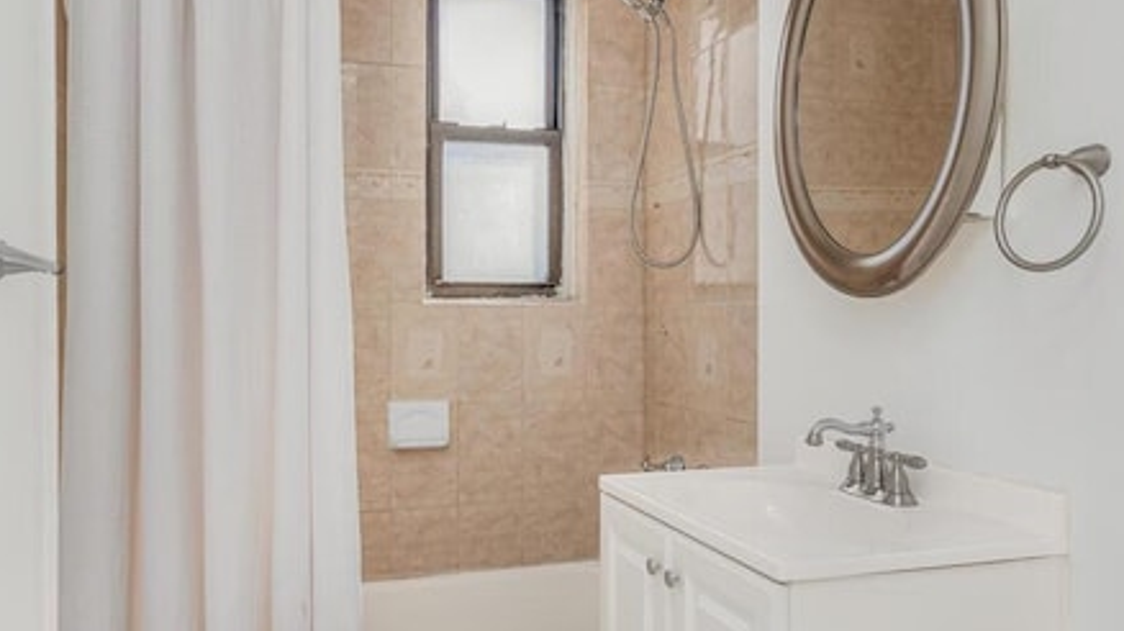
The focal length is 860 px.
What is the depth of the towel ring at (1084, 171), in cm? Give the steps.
Endpoints: (1051, 152), (1051, 272)
Physical size ~ 15.1 cm
Size in pixels = 272 - 152 = 120 px
Depth = focal length * physical size / size in pixels = 860 * 15.1 / 120 = 108.2 cm
